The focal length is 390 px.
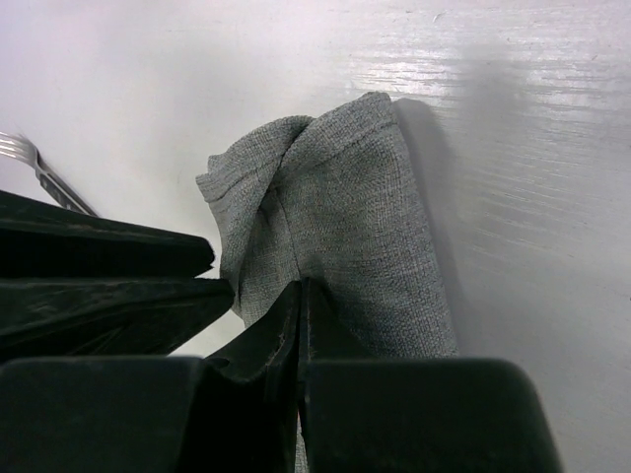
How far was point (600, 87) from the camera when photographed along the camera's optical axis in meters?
0.09

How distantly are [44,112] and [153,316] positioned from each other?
0.32m

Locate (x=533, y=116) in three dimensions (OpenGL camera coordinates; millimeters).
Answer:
(59, 33, -104)

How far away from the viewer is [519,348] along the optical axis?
118mm

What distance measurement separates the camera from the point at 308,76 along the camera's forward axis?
150 mm

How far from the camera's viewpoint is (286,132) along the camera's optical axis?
120 mm

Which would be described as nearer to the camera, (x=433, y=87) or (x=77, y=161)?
(x=433, y=87)

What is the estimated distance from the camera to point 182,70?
0.20 m

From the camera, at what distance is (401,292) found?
121mm

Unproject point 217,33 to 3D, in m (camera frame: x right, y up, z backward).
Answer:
(-0.046, 0.095, -0.178)

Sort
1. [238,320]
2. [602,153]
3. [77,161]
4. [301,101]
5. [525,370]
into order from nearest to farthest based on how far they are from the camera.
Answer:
[602,153] < [525,370] < [301,101] < [238,320] < [77,161]

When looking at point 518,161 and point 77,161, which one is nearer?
point 518,161

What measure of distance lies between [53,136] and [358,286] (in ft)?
1.09

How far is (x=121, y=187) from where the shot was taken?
0.27 m

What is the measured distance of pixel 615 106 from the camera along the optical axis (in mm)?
93

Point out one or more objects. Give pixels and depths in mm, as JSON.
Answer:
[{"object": "fork", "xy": [25, 156], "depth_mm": 379}]

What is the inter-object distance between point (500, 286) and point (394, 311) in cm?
3.3

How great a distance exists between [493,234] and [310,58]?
0.09 metres
